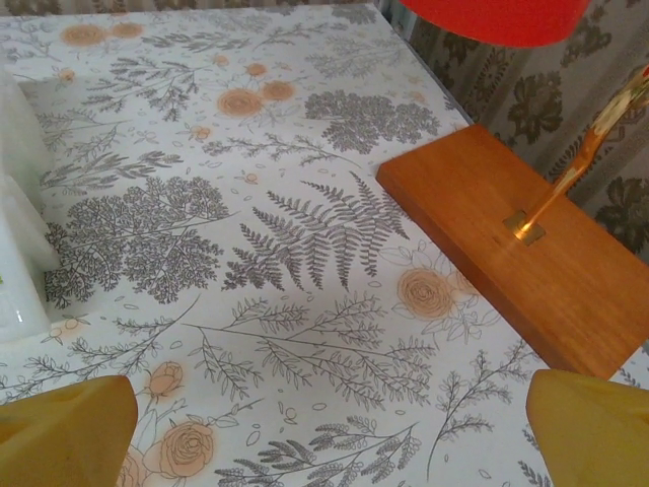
Which is nearer in depth, the spot at (381,302) or the spot at (20,439)?
=> Should be the spot at (20,439).
Where along the depth axis is the spot at (582,357), counting from the camera?
=> Estimated at 9.7 in.
Seen from the camera, which is farther off, the spot at (170,254) or the spot at (495,195)?
=> The spot at (495,195), it's more distant.
closer to camera: the spot at (524,431) or the spot at (414,155)?
=> The spot at (524,431), it seems.
Report the point-to-point distance between the spot at (495,195) and the spot at (170,254).
=> Just about 9.9 in.
What is the distance between the spot at (414,155) and the spot at (381,302), measured point to point?
=> Roughly 5.3 in in a straight line.
